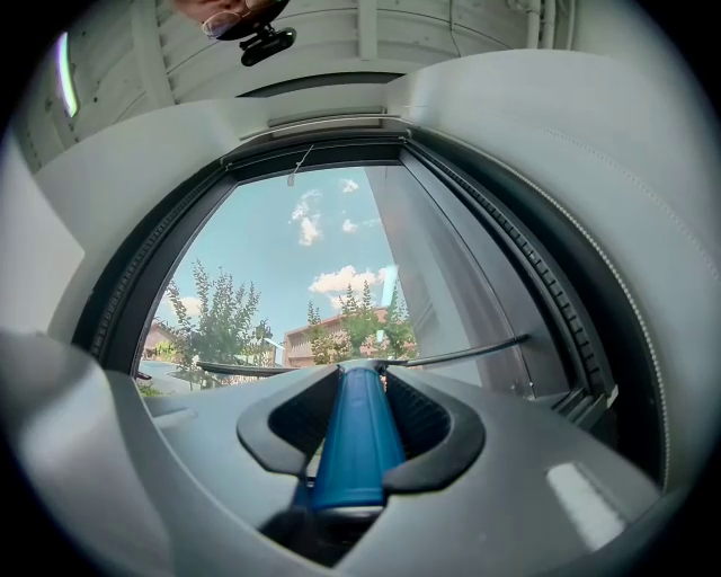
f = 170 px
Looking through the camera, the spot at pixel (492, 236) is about 21.4 cm away.
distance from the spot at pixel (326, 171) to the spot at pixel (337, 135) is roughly 12.9 cm
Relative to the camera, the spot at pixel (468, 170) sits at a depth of 28.1 cm.
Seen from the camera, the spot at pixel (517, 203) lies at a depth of 19.0 cm.
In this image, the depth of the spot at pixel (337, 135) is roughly 45.7 cm.
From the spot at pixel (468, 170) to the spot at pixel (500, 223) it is 16.8 cm.
